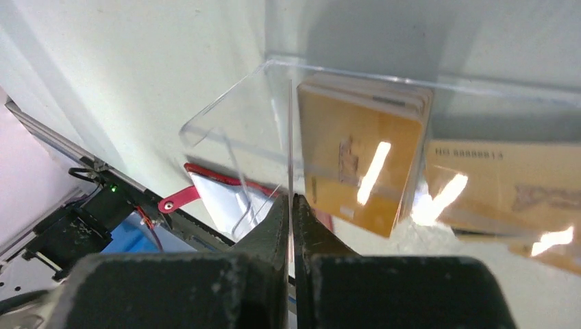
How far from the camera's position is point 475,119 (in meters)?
0.120

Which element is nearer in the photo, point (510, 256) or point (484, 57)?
point (484, 57)

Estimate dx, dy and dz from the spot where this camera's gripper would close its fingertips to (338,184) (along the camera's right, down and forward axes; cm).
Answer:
(2.5, -0.7, 0.9)

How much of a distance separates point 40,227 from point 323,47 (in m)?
0.484

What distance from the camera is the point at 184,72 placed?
0.202m

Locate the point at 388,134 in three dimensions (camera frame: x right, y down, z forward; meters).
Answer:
(0.040, -0.013, 0.124)

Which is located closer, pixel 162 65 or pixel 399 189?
pixel 399 189

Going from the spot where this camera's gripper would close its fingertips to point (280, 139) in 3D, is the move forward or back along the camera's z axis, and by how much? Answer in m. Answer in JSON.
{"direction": "forward", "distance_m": 0.049}

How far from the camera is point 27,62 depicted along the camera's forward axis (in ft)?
1.136

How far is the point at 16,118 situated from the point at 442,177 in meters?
0.777

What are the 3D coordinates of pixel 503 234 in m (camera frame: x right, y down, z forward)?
(0.109, 0.035, 0.150)

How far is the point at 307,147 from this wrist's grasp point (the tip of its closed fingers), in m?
0.028

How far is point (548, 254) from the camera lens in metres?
0.142

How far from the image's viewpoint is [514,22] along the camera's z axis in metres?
0.093

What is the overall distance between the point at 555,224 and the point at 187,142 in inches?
10.30

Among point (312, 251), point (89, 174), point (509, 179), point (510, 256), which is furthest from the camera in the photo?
point (89, 174)

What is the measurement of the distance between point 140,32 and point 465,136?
0.674 ft

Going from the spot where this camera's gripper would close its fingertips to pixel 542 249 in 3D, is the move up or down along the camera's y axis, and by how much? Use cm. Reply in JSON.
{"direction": "down", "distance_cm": 2.3}

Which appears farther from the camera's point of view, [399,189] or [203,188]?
[203,188]

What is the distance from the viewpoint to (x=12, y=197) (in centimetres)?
64.6

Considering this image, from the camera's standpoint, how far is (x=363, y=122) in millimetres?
127

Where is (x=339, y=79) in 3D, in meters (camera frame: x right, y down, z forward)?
(0.021, -0.040, 0.135)

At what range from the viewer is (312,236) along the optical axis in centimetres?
9.1

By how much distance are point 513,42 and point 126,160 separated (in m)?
0.433

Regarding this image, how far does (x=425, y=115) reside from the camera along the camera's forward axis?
12.0cm

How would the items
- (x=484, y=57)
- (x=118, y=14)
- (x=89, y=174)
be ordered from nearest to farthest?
1. (x=484, y=57)
2. (x=118, y=14)
3. (x=89, y=174)

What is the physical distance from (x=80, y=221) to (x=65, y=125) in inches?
5.90
